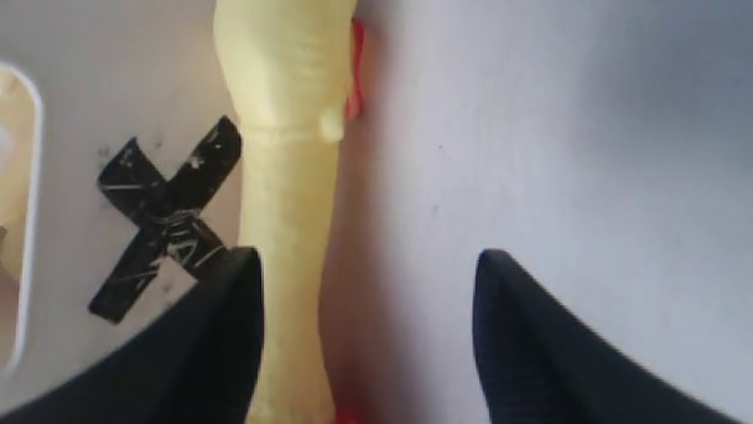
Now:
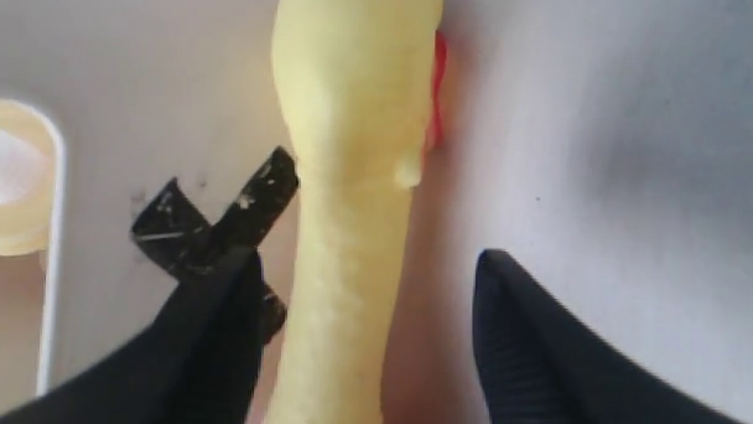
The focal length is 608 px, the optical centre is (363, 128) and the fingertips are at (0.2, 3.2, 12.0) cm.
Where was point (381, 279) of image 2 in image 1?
[316, 217]
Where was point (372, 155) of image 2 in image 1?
[301, 111]
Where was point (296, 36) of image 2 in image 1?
[234, 13]
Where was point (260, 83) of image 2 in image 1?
[205, 61]
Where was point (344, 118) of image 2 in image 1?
[276, 79]
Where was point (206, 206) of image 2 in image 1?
[161, 164]
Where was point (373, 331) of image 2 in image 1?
[309, 260]
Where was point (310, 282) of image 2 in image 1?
[254, 220]
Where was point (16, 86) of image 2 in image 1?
[6, 49]
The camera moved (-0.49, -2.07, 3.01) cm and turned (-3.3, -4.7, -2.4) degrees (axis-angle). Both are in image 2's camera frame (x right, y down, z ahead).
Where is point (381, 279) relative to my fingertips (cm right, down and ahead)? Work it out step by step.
In image 1: (316, 217)
Lens distortion: small
Corrected for the turn = (316, 217) rotated by (3.3, 4.7, 2.4) degrees = (363, 180)
Shift in y = 180 - 279 = -99 px
Pixels from centre = 180 - 128 = 52 px
Depth = (focal length · move down - pixels from centre · move ahead) / shift = (608 · (-2.07) - 52 · 3.01) / (-99) = (-1258.56 - 156.52) / (-99) = -1415.08 / (-99) = 14.3 cm
Right of the camera = (x - centre x) · depth / focal length = (381 - 363) · 14.3 / 608 = 0.4 cm
Down from the camera = (y - centre y) · depth / focal length = (279 - 128) · 14.3 / 608 = 3.6 cm
Offset = (right, down, depth) - fingertips = (0.4, 3.6, 14.3) - (0.2, 3.2, 12.0) = (0.2, 0.4, 2.3) cm
Between the fingers? no
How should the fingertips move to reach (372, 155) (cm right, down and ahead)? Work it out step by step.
In image 1: (301, 111)
Lens distortion: small
Corrected for the turn = (301, 111) rotated by (3.3, 4.7, 2.4) degrees = (352, 74)
Shift in y = 74 - 155 = -81 px
Pixels from centre = 74 - 128 = -54 px
Depth = (focal length · move down - pixels from centre · move ahead) / shift = (608 · (-2.07) - (-54) · 3.01) / (-81) = (-1258.56 - (-162.54)) / (-81) = -1096.02 / (-81) = 13.5 cm
Right of the camera = (x - centre x) · depth / focal length = (372 - 363) · 13.5 / 608 = 0.2 cm
Down from the camera = (y - centre y) · depth / focal length = (155 - 128) · 13.5 / 608 = 0.6 cm
Offset = (right, down, depth) - fingertips = (0.2, 0.6, 13.5) - (0.2, 3.2, 12.0) = (0.0, -2.6, 1.5) cm
Between the fingers? no
